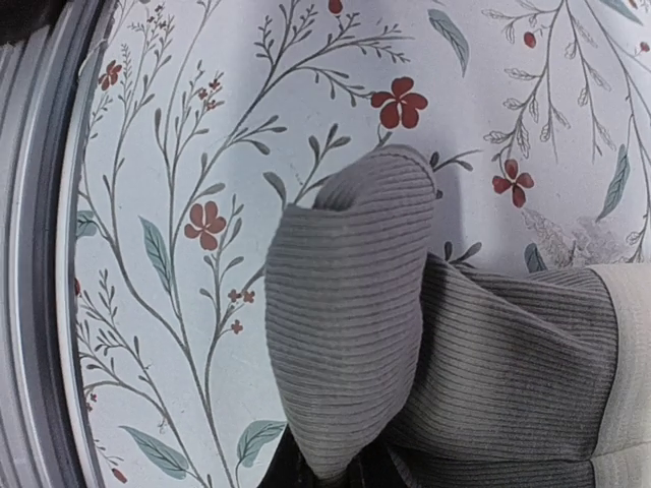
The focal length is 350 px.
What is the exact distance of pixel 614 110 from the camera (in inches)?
3.84

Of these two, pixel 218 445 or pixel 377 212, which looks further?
pixel 218 445

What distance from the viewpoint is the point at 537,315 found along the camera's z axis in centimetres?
7.9

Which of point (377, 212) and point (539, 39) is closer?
point (377, 212)

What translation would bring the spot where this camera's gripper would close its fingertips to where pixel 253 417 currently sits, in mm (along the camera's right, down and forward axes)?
(-26, 7, 12)

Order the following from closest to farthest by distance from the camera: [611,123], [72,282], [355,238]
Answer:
1. [355,238]
2. [611,123]
3. [72,282]

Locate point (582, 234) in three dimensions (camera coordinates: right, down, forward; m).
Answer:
(0.088, -0.002, 0.097)

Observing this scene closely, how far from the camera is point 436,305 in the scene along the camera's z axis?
8.4 cm

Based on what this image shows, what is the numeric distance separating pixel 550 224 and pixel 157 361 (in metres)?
0.146

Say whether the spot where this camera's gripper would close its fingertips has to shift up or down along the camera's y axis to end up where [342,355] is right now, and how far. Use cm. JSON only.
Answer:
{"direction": "up", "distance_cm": 3.2}

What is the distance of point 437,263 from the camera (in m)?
0.089

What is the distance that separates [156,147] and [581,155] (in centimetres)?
15.8

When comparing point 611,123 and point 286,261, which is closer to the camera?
point 286,261

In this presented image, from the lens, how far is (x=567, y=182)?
0.099 metres

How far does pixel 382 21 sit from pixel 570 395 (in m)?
0.136

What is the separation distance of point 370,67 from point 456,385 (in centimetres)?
10.4

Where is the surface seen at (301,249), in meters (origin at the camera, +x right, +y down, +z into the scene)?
(-0.005, 0.001, 0.063)

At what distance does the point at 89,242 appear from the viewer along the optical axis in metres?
0.119

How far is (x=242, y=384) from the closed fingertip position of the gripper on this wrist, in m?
0.033

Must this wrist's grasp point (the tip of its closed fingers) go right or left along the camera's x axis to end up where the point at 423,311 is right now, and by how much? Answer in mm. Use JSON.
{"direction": "right", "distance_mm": 23}

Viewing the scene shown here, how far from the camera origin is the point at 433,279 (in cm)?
8.7

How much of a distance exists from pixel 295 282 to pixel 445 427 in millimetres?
57

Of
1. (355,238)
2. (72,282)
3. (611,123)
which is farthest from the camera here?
(72,282)

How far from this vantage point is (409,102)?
0.353 ft

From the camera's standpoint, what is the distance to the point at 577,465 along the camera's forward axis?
0.064 meters

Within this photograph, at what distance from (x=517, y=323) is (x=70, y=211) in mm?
168

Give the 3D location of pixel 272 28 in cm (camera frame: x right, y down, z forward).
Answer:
(-2.1, -8.3, 11.6)
